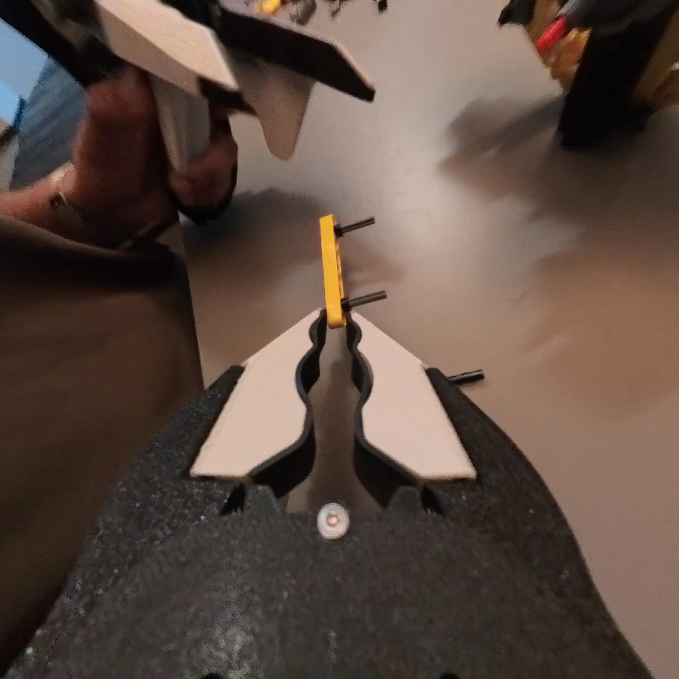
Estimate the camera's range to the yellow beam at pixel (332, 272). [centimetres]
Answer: about 15.0 cm
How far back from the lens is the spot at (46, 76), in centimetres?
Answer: about 300.6 cm
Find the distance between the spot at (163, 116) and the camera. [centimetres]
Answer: about 12.7 cm
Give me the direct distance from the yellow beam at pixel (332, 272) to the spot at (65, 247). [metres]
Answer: about 0.180 m
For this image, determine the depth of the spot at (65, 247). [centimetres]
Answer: about 18.6 cm
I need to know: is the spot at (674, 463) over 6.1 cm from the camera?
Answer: yes
